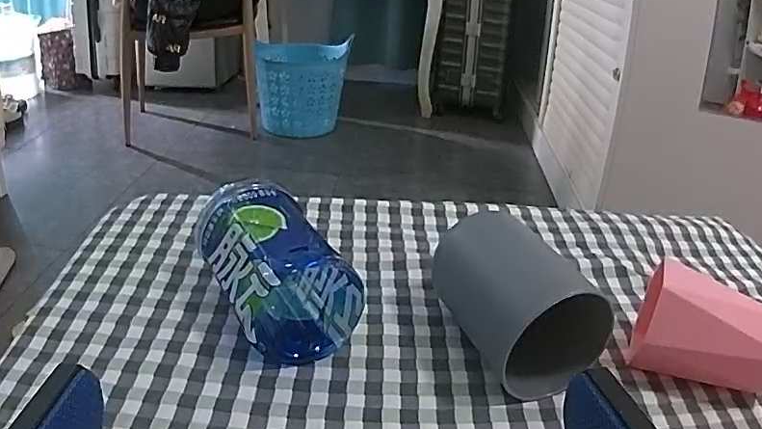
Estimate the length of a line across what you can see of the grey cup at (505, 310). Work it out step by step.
True span ~ 7.0 cm
Edge pixels: (467, 343), (567, 259)
Apparent span = sqrt((567 - 467)**2 + (343 - 259)**2) = 131 px
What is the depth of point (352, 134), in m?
2.170
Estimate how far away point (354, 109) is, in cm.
240.3
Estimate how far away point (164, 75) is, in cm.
259.4
